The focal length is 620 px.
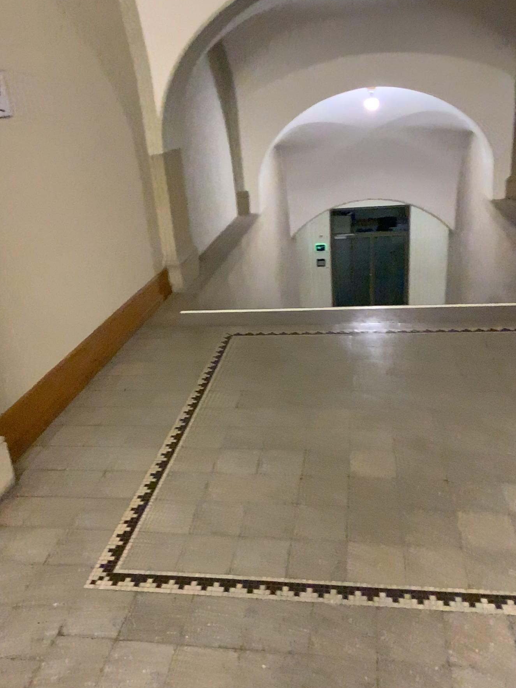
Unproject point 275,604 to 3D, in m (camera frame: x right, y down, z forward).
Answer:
(0.06, 0.85, 2.03)

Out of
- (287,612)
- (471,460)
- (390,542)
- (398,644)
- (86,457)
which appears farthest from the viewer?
(86,457)

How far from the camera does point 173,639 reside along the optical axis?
193 cm

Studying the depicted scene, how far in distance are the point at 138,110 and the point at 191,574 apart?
368cm

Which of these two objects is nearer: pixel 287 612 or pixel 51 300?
pixel 287 612

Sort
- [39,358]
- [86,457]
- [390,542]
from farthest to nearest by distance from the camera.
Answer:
[39,358] → [86,457] → [390,542]

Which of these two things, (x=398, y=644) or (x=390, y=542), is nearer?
(x=398, y=644)

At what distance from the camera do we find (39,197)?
10.8 ft

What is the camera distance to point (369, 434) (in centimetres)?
294

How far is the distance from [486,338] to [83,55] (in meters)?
3.07

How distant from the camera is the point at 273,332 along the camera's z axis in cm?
430

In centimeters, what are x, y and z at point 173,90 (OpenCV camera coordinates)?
(-66, -200, 483)

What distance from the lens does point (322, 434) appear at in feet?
9.77

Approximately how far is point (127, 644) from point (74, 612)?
0.81ft

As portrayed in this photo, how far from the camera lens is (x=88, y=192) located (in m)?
3.88

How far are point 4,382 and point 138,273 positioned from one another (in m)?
1.95

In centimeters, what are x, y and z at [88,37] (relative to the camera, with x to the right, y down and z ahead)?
(-107, -194, 388)

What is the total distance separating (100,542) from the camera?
2.38 m

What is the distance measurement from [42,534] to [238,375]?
5.00 ft

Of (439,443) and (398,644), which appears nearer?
(398,644)

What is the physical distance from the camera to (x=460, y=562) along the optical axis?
213cm

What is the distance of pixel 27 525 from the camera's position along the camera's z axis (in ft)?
8.21

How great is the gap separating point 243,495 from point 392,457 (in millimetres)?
685
